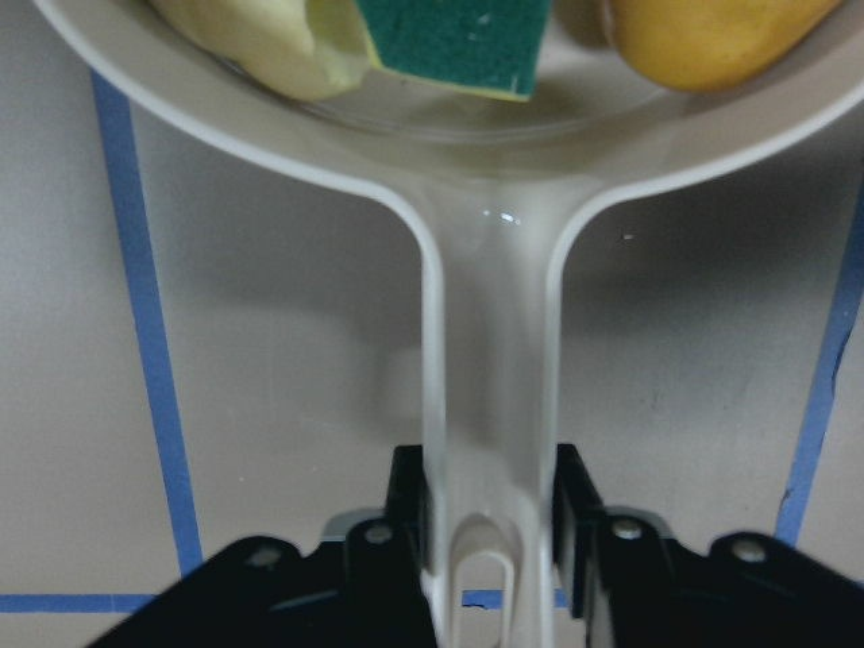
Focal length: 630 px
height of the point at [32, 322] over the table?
0.0 centimetres
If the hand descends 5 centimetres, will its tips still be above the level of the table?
Yep
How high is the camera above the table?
20.1 centimetres
